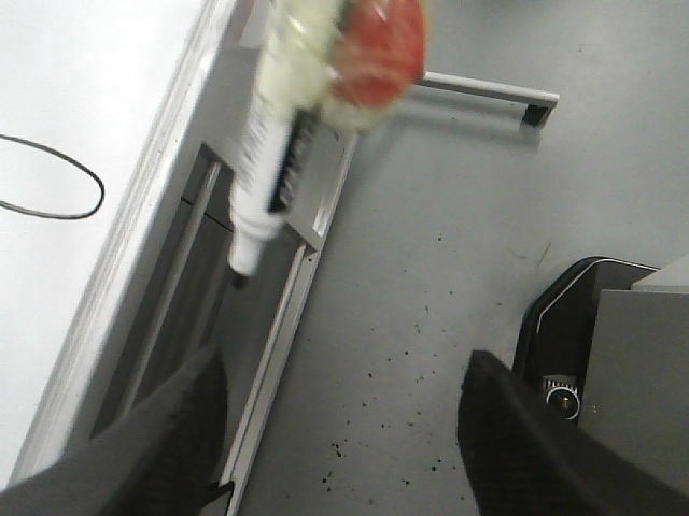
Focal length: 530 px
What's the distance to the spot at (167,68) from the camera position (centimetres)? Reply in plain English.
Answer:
The range from the camera to the spot at (167,68) is 29.6 cm.
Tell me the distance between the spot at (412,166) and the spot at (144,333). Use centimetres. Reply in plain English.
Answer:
A straight line from the spot at (412,166) to the spot at (144,333) would be 82.6 cm long.
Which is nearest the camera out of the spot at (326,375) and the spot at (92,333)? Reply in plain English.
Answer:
Of the two, the spot at (326,375) and the spot at (92,333), the one nearest the camera is the spot at (92,333).
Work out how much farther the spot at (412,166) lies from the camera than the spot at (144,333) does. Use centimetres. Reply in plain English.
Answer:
The camera's distance to the spot at (412,166) is greater than its distance to the spot at (144,333) by 74.1 cm.
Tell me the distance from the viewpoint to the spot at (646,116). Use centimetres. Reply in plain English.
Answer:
The scene depth at the spot at (646,116) is 106.5 cm.
